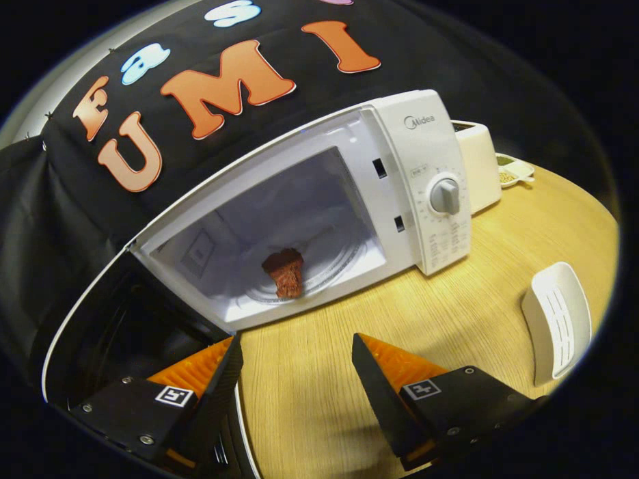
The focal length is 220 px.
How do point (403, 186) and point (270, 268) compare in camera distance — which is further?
point (270, 268)

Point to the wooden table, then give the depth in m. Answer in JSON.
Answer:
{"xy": [462, 314], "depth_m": 0.213}

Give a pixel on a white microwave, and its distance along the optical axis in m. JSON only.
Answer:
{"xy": [428, 171], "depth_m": 0.182}

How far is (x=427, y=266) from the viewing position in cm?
25.6

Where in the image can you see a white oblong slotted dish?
(558, 321)

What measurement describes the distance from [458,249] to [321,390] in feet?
0.84

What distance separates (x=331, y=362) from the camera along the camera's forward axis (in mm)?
233

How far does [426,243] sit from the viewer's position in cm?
23.3

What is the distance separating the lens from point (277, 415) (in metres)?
0.18

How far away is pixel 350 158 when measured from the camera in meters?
0.19

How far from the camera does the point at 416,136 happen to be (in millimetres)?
163

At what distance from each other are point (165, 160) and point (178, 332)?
0.64m

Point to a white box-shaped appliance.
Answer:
(479, 164)

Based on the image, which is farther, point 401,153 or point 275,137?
point 275,137

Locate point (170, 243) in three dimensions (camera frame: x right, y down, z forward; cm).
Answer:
(-22.6, 0.5, 28.8)

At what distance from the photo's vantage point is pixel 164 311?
228 mm

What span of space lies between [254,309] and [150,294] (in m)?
0.16

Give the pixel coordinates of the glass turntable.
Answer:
[325,270]

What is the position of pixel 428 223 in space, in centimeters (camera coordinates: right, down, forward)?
(11.6, -2.0, 21.6)

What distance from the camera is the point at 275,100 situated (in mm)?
512

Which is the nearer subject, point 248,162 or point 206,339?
point 248,162

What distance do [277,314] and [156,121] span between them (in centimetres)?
74.3
